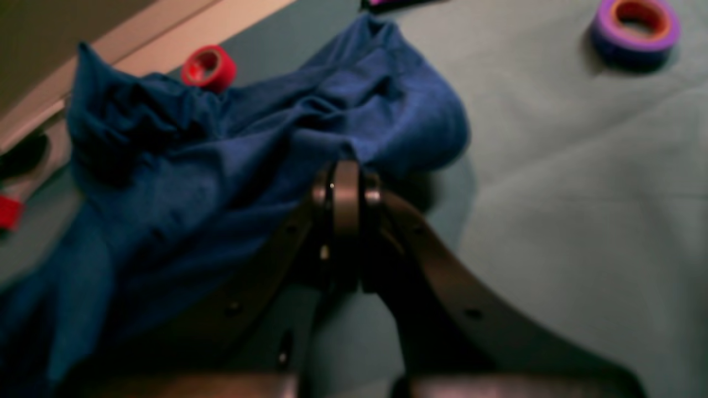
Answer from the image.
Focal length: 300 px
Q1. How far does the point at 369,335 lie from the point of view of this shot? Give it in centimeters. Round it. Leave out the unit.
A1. 18

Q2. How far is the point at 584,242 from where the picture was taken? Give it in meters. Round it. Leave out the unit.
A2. 0.16

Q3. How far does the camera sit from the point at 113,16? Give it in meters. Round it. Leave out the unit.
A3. 0.38

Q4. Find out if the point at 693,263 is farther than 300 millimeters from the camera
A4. no

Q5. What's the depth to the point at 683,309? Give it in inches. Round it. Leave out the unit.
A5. 5

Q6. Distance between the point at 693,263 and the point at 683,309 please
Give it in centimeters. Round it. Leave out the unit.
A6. 2

